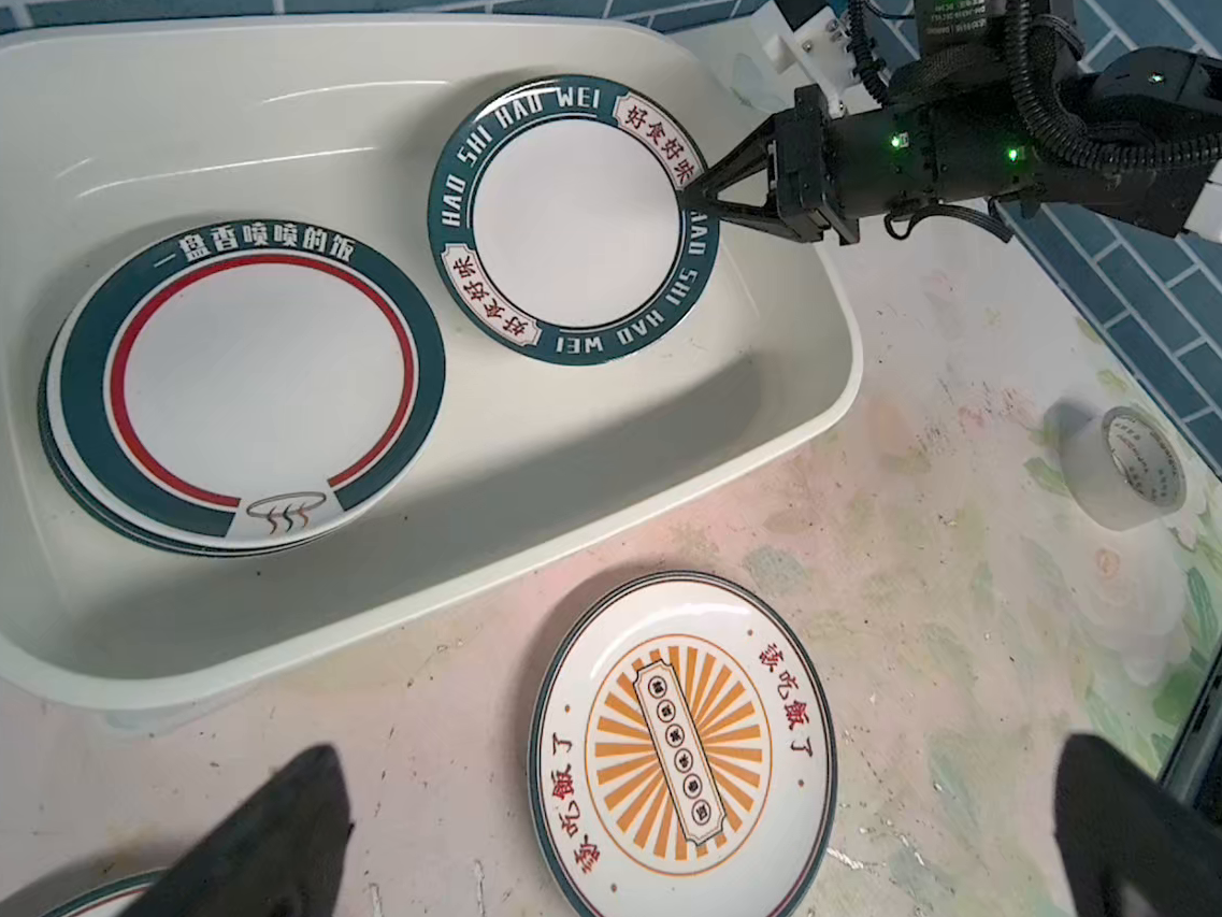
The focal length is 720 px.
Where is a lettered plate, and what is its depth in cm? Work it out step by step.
Location: (242, 389)
Opposite edges: (237, 219), (247, 551)
Size in the image = sqrt((247 - 237)^2 + (551 - 219)^2) = 332 px
Physical size ≈ 17.9 cm
Depth = focal length * physical size / size in the image = 720 * 17.9 / 332 = 38.8 cm
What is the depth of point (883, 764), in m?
0.45
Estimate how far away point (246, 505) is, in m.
0.36
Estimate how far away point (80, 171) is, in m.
0.40
